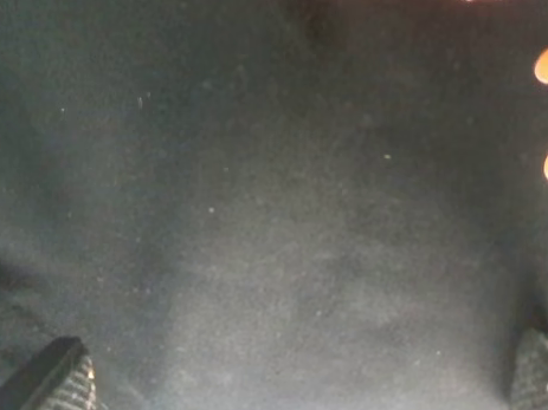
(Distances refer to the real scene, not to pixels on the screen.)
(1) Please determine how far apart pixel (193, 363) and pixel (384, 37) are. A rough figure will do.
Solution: 79 mm.
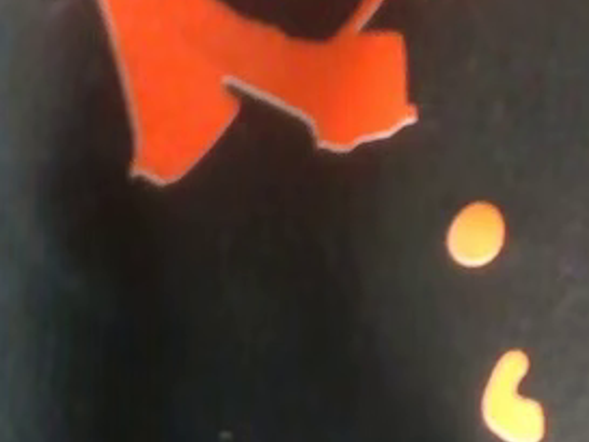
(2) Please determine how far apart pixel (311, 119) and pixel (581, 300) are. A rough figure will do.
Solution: 26 mm.
